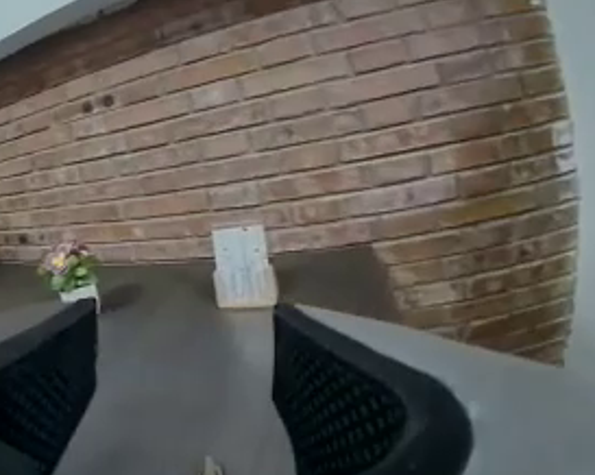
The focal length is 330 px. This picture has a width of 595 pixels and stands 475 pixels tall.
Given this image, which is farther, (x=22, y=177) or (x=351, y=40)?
(x=22, y=177)

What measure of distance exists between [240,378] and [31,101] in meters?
0.900

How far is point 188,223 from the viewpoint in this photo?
76.1cm

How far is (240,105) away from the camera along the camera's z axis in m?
0.662

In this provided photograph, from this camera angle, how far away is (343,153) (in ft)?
2.260

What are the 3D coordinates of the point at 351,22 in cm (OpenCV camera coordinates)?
(13.5, -41.9, 59.9)

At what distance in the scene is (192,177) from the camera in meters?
0.722

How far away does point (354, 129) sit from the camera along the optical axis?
0.672 meters

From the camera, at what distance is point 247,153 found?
697mm

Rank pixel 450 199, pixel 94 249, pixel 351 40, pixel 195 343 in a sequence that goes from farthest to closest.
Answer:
1. pixel 94 249
2. pixel 450 199
3. pixel 351 40
4. pixel 195 343

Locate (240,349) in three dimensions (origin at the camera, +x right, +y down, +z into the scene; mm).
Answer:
(-73, 158, 468)

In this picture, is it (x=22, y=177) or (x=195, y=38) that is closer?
(x=195, y=38)

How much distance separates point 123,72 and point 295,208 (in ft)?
1.713

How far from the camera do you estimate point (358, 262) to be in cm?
68.0

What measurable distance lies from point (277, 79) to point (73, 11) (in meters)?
0.510

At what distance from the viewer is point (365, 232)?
742 mm

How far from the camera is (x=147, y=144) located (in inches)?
27.59

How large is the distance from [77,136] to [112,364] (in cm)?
60.9

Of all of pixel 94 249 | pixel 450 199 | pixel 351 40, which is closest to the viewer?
pixel 351 40

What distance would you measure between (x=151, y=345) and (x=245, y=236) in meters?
0.233

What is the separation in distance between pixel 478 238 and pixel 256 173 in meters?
0.500

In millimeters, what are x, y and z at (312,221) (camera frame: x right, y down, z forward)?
(33, -34, 740)

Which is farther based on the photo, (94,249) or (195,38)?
(94,249)
